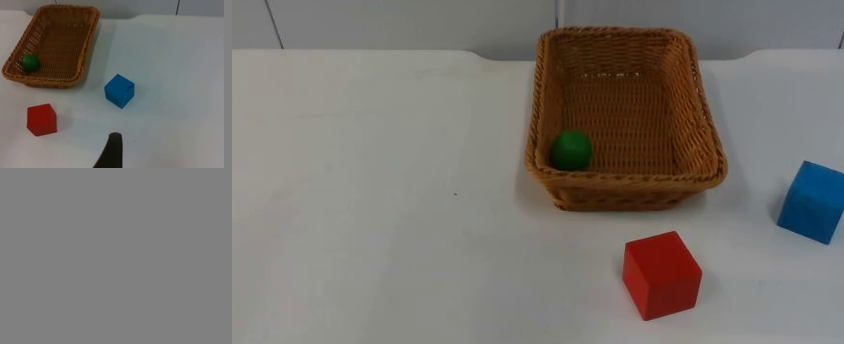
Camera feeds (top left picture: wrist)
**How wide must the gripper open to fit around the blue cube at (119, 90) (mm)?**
69 millimetres.

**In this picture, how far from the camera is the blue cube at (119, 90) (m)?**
0.463 metres.

